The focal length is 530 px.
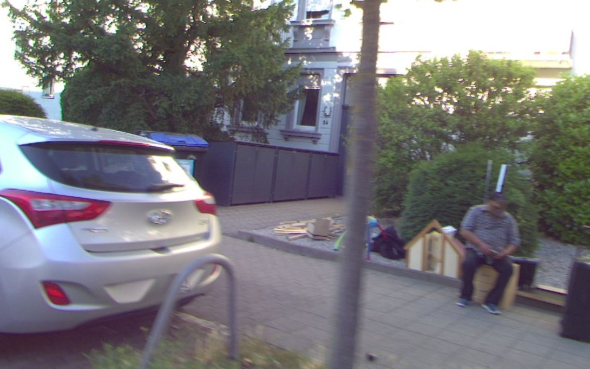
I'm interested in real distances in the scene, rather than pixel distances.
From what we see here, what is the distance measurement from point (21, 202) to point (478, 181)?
5.93 meters

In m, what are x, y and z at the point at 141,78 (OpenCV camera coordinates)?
(-3.48, -2.33, 12.40)

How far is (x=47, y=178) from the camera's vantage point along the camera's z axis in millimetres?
3478

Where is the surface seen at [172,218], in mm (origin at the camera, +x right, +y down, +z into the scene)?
(-851, 221, 3830)

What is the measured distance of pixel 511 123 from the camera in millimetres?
8781

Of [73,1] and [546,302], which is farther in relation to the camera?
[73,1]

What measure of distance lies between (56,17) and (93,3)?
132 inches

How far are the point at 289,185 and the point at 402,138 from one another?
4946 millimetres

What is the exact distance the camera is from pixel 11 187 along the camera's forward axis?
3.40 meters

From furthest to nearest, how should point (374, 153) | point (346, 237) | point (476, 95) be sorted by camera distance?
point (476, 95) > point (346, 237) > point (374, 153)

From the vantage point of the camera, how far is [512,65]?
379 inches

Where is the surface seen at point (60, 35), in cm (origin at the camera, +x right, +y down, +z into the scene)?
(-479, -295, 1134)

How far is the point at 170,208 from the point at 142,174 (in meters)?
0.35

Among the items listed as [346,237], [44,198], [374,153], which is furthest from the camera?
[346,237]

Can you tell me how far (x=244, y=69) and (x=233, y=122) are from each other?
4.00 metres

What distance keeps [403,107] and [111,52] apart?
582cm

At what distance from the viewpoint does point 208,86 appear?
37.8ft

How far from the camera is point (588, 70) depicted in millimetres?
10564

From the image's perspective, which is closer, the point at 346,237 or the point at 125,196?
the point at 125,196

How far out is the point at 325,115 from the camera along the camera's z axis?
1636 centimetres

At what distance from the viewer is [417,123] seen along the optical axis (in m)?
9.22

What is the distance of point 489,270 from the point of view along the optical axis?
5818 millimetres

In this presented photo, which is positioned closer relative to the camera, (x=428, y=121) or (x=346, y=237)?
(x=346, y=237)
